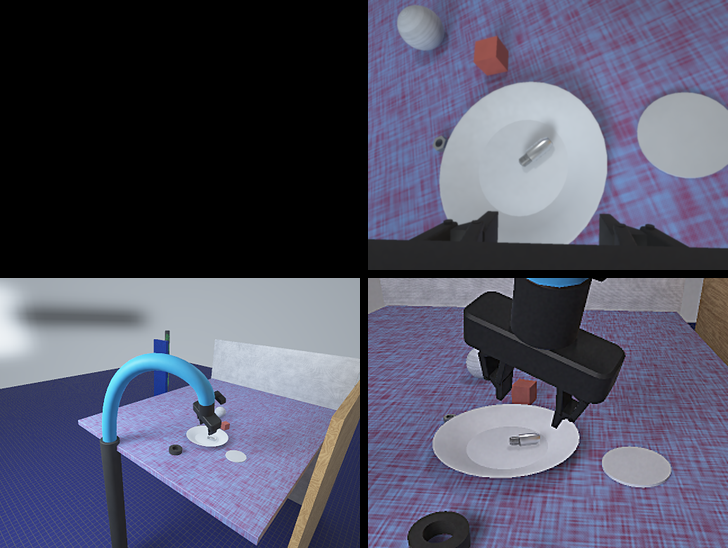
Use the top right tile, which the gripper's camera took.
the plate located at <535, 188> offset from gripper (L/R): 16 millimeters to the left
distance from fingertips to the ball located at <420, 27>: 355 millimeters
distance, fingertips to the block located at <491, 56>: 244 millimeters
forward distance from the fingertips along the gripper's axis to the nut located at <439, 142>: 180 millimeters
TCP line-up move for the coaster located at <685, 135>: 139 millimeters to the right, 61 millimeters up
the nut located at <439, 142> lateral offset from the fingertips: 158 millimeters to the left
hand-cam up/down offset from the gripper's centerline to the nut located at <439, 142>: 52 millimeters up
